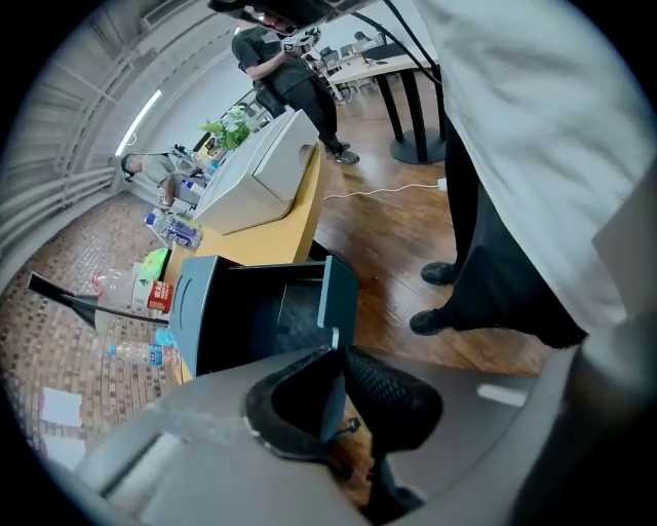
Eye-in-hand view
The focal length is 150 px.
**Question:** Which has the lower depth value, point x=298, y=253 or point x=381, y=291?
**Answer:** point x=298, y=253

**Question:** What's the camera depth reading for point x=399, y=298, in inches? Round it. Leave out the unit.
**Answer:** 33

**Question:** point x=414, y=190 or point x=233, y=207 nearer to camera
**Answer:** point x=233, y=207

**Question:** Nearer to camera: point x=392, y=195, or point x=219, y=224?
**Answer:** point x=219, y=224

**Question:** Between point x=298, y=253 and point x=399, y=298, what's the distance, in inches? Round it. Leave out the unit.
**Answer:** 32

